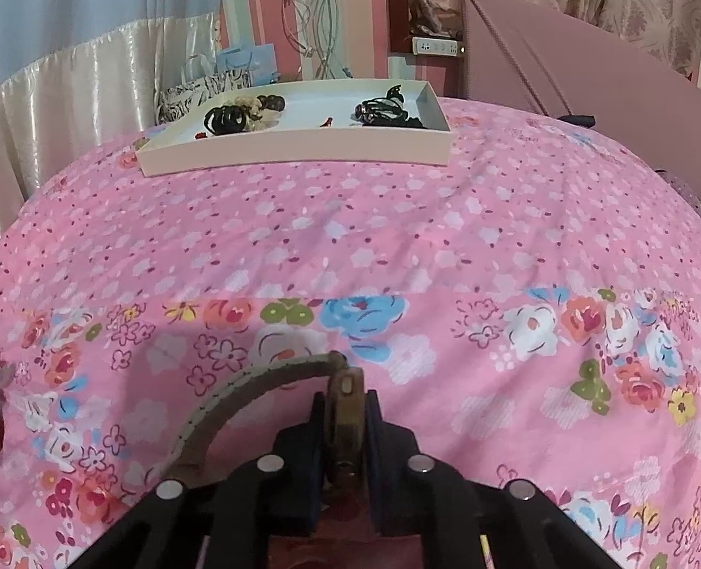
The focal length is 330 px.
### Can you tell if the spot at pixel x=117, y=126 is more than 200 millimetres away from the camera? Write 1 for yes and 0 for no.
1

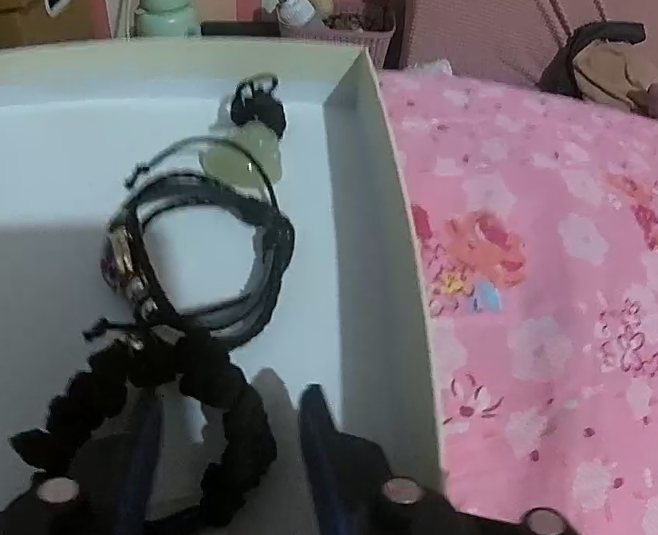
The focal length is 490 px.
### Can you tell if the spot at pixel x=175, y=202 is more than 70 millimetres away from the camera? Write 1 for yes and 0 for no.
1

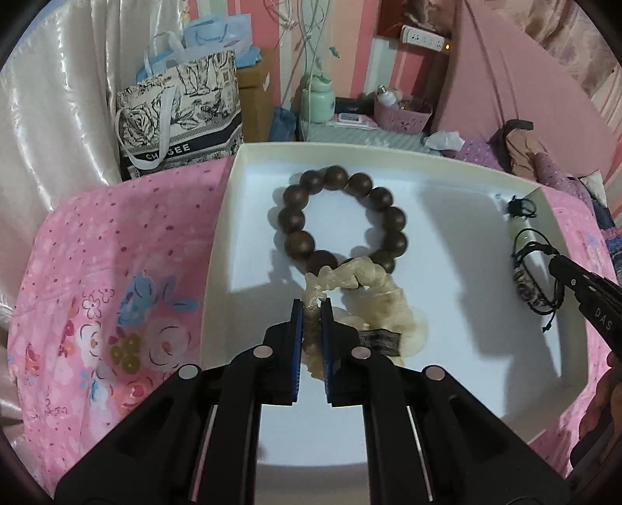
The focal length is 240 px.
### Can you tell if the spot at pixel x=264, y=444 is more than 200 millimetres away from the camera? Write 1 for yes and 0 for no.
0

